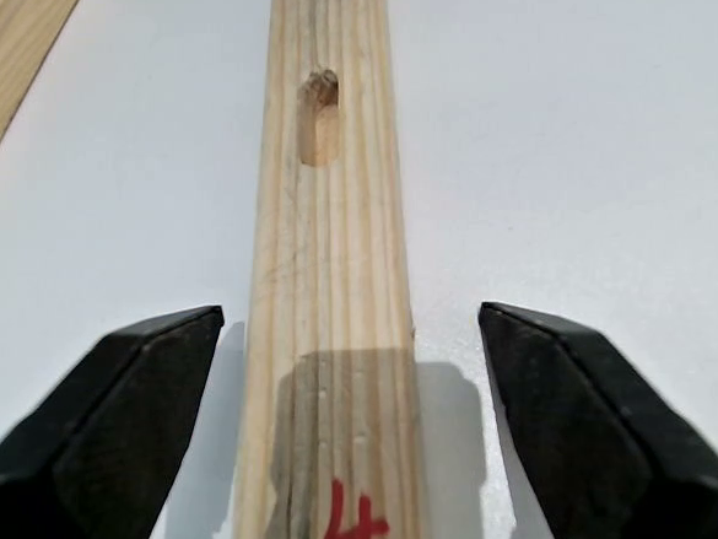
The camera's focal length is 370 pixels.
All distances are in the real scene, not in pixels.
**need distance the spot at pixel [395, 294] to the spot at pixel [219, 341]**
2.1 inches.

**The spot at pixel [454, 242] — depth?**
4.1 inches.

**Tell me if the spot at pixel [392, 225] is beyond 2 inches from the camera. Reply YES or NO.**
YES.

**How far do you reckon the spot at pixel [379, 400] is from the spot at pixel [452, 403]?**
0.9 inches.

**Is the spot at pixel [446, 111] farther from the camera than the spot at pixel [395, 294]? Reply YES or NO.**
YES.

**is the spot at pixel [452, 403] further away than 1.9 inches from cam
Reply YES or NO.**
YES.

